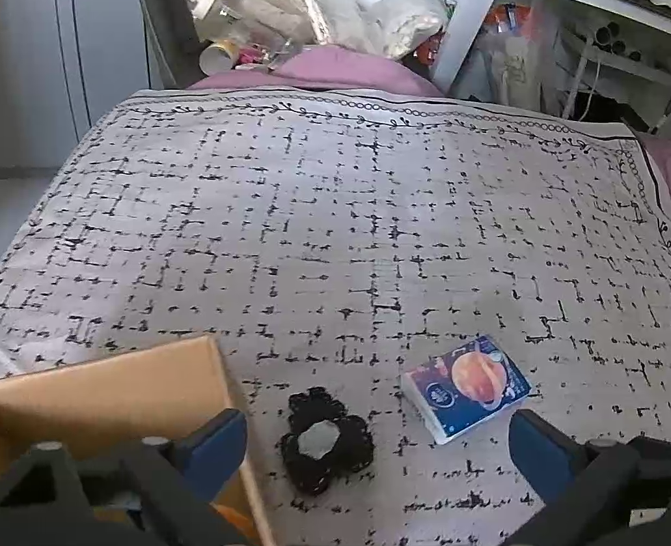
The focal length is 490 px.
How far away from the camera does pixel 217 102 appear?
1.999 ft

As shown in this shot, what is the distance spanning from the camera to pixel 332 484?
274 millimetres

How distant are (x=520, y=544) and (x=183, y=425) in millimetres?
249

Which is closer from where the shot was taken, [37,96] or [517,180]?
[517,180]

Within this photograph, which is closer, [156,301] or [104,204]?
[156,301]

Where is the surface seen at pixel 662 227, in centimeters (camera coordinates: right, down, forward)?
(38.9, -6.0, 48.4)

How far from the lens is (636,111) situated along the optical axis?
1.065 meters

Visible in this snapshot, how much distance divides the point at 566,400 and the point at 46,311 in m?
0.416

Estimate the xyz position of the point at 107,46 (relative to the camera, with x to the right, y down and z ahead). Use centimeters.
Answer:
(-60.9, -59.7, 107.8)

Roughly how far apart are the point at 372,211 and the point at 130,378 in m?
0.298

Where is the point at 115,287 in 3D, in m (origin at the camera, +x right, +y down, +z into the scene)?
(-0.188, 0.010, 0.383)

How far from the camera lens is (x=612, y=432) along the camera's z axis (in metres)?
0.289

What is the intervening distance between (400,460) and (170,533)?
0.785 ft

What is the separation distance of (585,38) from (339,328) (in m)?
0.926

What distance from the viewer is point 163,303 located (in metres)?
0.375

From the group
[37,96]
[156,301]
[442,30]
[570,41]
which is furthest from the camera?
[37,96]

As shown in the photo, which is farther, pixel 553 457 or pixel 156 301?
pixel 156 301

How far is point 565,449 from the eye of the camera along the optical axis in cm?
10.0

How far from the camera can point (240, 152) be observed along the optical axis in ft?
1.736

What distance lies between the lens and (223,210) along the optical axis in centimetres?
46.2

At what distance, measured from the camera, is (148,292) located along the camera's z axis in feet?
1.252

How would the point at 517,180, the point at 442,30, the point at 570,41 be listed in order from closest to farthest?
the point at 517,180, the point at 442,30, the point at 570,41

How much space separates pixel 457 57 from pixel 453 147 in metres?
0.321
